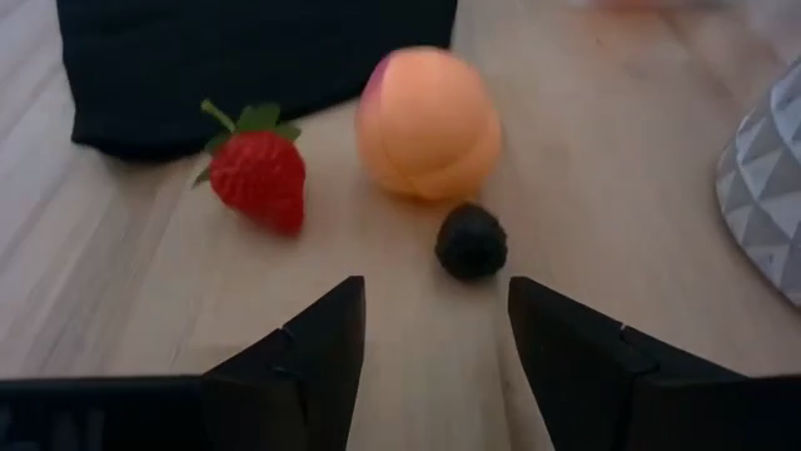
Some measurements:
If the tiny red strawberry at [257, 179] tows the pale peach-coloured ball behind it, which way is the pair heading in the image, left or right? left
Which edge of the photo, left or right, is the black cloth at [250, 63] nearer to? left
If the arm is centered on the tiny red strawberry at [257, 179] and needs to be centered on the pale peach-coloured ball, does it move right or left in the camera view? right
